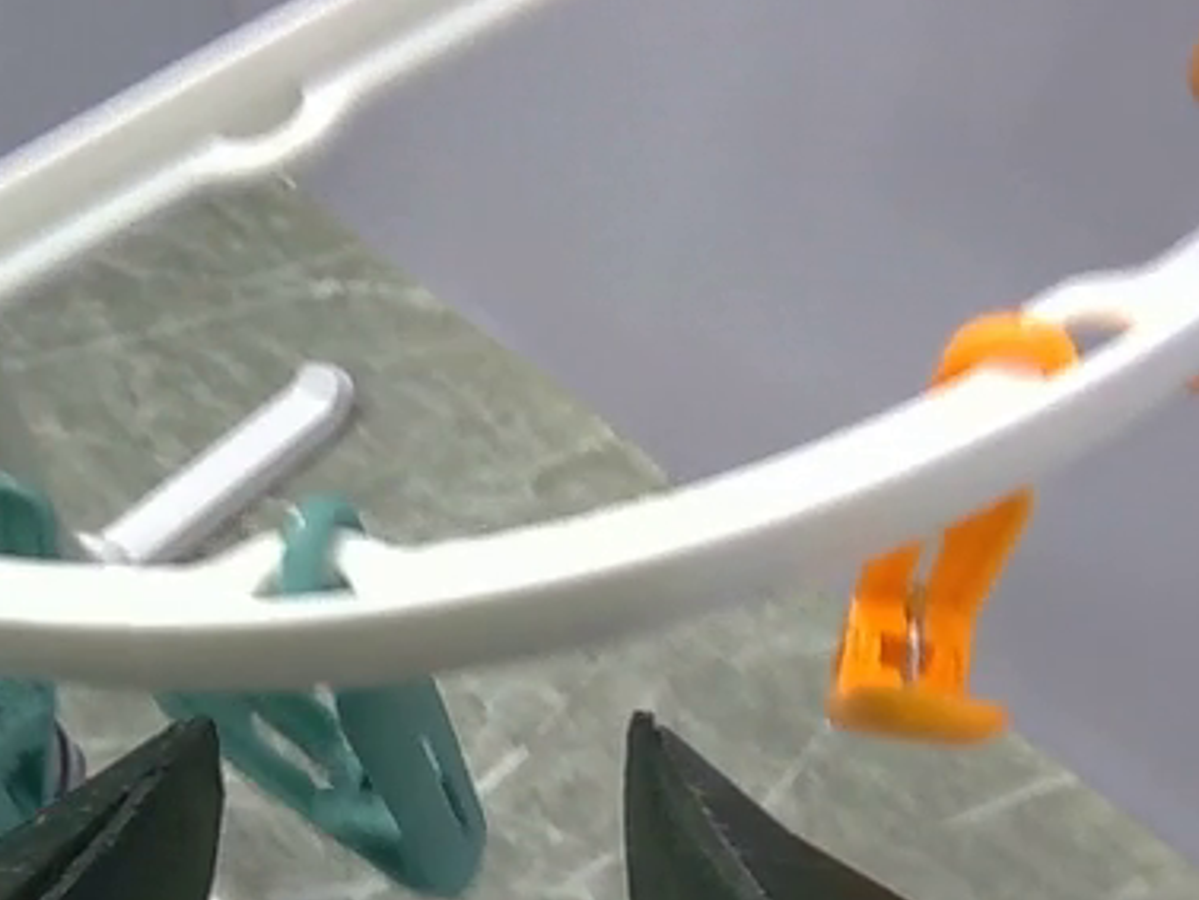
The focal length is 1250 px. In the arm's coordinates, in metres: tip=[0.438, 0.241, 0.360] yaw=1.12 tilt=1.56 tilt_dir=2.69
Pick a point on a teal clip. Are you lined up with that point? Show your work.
Teal clip: pixel (383, 777)
Where the gripper would land if it went straight down: (418, 771)
Error right in the picture ≈ -0.005 m
Error up in the picture ≈ 0.001 m
Picture right, in the arm's axes = (cos(yaw), sin(yaw)) = (cos(1.12), sin(1.12)) = (0.436, 0.900)
Picture up, in the arm's axes = (-sin(yaw), cos(yaw)) = (-0.900, 0.436)
Move = error right × picture right + error up × picture up = -0.005 × (0.436, 0.900) + 0.001 × (-0.900, 0.436) = (-0.003, -0.004) m
Target = tip + move = (0.438, 0.241) + (-0.003, -0.004) = (0.435, 0.237) m
Distance to move = √((-0.003)² + (-0.004)²) = 0.005 m
Lined up (within 0.02 m)? 0.005 < 0.02, so yes
